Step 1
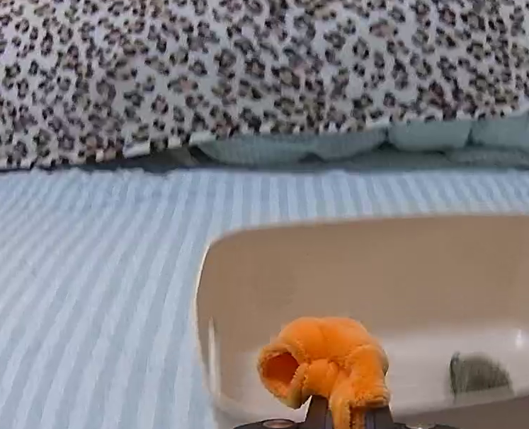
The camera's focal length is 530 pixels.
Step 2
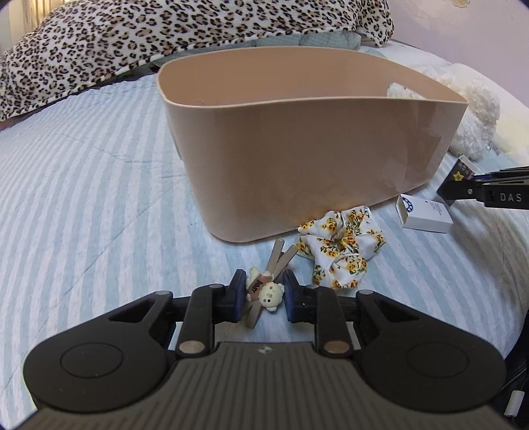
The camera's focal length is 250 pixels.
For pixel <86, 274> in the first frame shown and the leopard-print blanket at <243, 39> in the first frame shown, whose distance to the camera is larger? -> the leopard-print blanket at <243, 39> in the first frame shown
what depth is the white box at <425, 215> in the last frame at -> 8 inches
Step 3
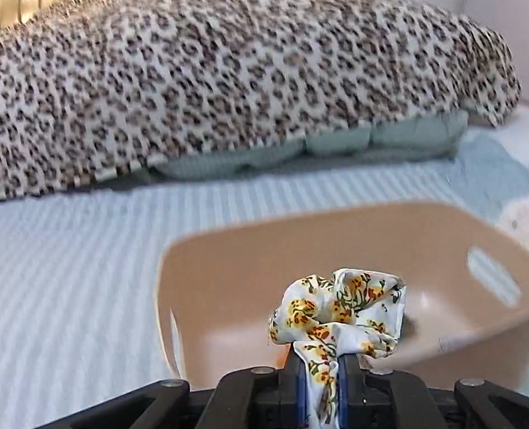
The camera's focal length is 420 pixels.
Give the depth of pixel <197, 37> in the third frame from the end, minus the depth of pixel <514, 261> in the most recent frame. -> 16 inches
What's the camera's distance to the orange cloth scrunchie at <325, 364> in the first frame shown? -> 5 inches
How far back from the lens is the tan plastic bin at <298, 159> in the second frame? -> 5 inches
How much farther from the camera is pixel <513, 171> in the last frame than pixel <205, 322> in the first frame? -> 15 inches
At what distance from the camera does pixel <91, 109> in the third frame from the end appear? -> 29 inches
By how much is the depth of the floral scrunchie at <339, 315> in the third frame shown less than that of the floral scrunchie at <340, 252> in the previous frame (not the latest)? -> 1 inch
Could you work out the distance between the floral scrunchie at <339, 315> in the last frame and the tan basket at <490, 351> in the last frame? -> 6 inches
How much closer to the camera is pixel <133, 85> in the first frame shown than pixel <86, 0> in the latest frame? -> 20 inches
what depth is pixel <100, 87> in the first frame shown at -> 29 inches
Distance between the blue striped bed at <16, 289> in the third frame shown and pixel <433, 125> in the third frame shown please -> 31 inches
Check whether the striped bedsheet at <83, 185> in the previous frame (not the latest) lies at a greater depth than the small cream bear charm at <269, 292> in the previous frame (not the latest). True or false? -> true
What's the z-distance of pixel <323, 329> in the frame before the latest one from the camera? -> 3 inches
